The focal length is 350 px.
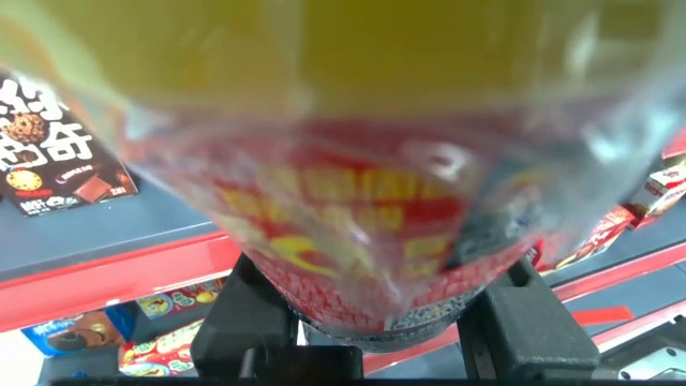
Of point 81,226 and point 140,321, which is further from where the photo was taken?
point 140,321

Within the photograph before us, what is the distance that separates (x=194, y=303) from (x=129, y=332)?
0.107 m

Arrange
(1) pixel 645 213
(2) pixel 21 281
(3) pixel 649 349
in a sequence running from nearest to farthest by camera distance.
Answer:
(2) pixel 21 281 → (3) pixel 649 349 → (1) pixel 645 213

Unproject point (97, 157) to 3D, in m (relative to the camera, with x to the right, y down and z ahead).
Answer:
(-0.193, -0.029, 0.275)

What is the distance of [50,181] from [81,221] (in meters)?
0.038

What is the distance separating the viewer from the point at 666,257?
0.812m

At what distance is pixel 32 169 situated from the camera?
0.264 meters

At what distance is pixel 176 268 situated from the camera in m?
0.286

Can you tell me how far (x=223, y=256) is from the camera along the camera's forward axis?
11.64 inches

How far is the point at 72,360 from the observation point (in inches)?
22.10

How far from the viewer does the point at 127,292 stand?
0.278 metres

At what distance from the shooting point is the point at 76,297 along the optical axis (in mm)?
269

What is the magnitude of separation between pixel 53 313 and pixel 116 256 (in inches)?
2.45

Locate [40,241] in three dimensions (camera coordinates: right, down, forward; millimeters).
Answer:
(-237, 37, 275)

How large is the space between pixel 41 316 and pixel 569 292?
2.789 feet

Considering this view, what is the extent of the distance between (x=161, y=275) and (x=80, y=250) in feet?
0.200

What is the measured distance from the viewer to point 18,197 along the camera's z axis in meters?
0.275

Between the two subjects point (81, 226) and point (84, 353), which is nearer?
point (81, 226)

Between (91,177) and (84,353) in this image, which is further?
(84,353)

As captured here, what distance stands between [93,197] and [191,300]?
0.367 metres

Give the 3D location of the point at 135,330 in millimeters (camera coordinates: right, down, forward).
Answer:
(-349, 229, 589)

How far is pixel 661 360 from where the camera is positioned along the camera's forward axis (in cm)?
32.4

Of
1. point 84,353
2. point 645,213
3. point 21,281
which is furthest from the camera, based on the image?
point 645,213
